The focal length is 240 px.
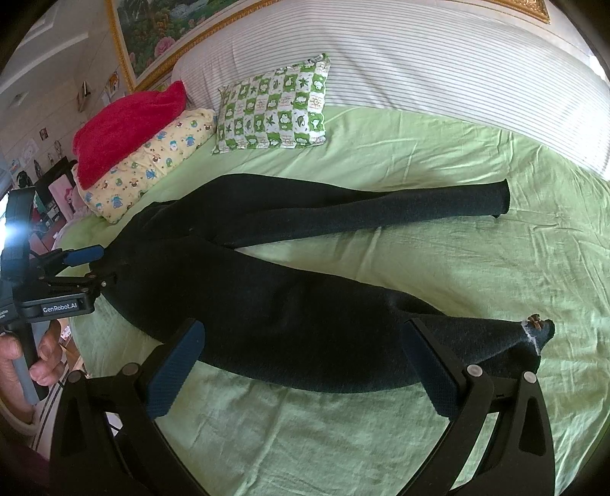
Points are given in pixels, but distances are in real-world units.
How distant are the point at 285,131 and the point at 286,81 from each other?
5.08 inches

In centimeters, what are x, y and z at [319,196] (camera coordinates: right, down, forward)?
(2.4, -8.0, 34.2)

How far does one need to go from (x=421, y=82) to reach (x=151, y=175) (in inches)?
29.49

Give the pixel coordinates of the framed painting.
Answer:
[160, 34]

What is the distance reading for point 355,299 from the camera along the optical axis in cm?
18.8

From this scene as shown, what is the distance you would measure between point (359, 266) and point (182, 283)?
223 mm

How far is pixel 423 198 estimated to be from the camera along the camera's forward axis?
256 millimetres

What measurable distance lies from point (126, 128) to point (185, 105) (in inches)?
9.81

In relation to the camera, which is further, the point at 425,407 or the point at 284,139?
the point at 284,139

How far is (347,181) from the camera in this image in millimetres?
379

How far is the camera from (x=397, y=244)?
9.82 inches

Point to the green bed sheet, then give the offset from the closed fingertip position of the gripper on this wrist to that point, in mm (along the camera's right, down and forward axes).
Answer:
[419,145], offset (226, -242, 253)

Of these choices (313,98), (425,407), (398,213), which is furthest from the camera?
(313,98)

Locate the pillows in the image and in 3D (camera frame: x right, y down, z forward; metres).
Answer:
[152,160], at (-0.455, -0.271, 0.563)

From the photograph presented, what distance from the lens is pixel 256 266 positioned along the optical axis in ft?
0.910

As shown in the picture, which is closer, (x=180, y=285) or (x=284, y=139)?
(x=180, y=285)

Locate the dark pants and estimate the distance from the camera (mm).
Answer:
(289, 301), 234 mm

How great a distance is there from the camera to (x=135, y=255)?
34.0 cm

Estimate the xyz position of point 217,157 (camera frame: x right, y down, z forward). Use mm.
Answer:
(-238, -259, 586)

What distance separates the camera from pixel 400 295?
16.9cm

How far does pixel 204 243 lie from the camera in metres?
0.319
